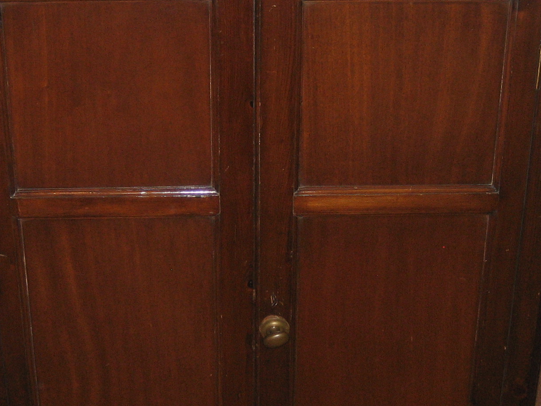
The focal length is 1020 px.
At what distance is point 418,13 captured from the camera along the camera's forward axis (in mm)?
1589

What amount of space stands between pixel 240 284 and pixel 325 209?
20 centimetres

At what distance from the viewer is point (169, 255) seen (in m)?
1.74

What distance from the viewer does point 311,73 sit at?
1.61m

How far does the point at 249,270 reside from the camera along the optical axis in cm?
175

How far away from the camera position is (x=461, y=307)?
1.82 metres

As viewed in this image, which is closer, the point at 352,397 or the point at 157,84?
the point at 157,84

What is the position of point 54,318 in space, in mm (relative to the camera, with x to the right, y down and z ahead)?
(-379, 203, 1775)

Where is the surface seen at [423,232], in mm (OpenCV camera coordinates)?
(259, 50, 1749)

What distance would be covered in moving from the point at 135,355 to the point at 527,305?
699mm

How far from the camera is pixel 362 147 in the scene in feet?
5.49

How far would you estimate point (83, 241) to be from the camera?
1709 mm

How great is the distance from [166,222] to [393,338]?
46 centimetres

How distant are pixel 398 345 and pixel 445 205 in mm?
291

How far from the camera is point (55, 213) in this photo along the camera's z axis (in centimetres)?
167

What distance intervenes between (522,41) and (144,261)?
2.33 ft

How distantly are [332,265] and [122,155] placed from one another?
16.1 inches

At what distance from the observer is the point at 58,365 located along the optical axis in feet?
5.96

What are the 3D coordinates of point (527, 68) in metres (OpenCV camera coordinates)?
(0.40, -0.21, 1.63)
